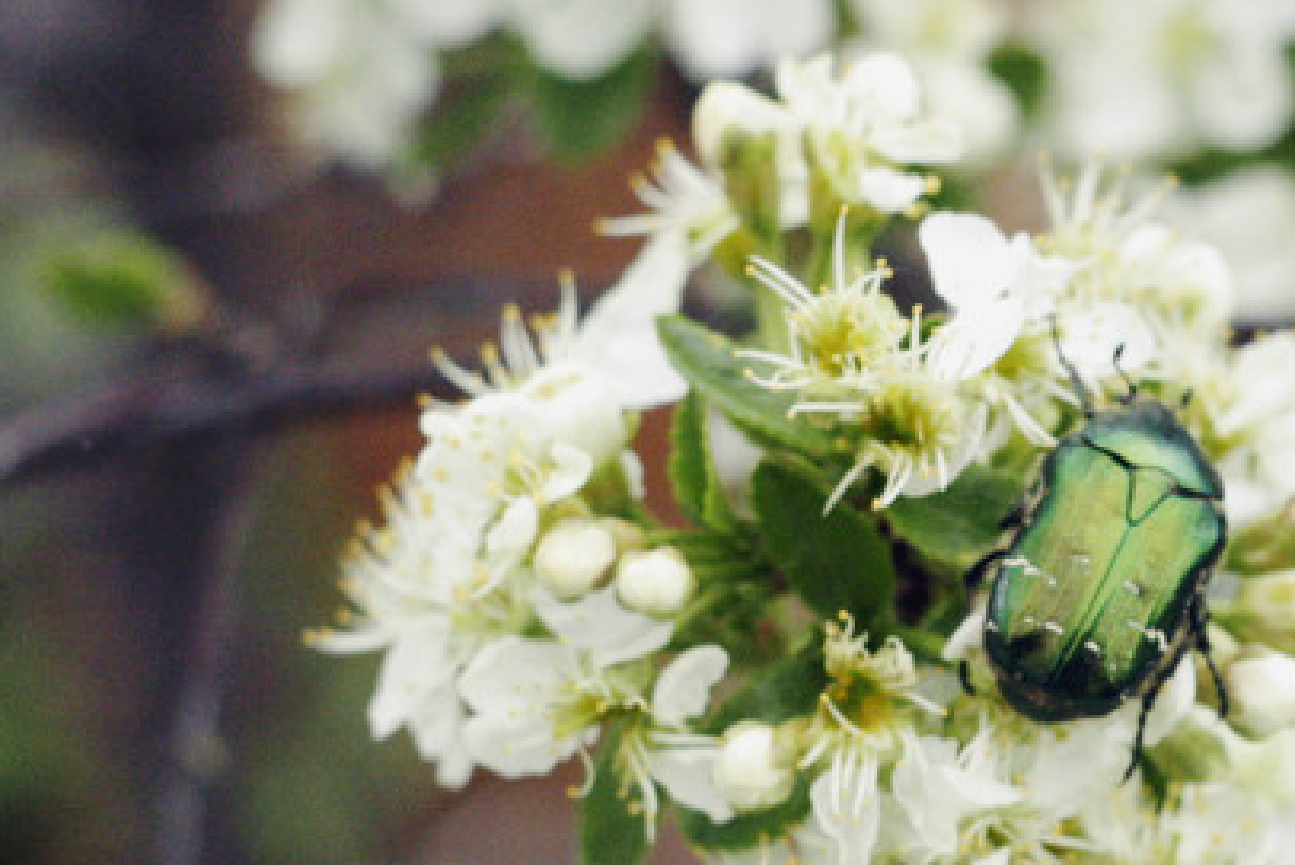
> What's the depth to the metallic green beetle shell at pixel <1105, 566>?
Around 19.3 cm
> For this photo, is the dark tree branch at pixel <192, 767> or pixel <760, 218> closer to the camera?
Pixel <760, 218>
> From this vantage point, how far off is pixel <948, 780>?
Around 19.3 cm
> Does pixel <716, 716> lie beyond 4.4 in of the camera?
Yes
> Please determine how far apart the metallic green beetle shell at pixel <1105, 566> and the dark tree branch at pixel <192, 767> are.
Around 10.4 cm
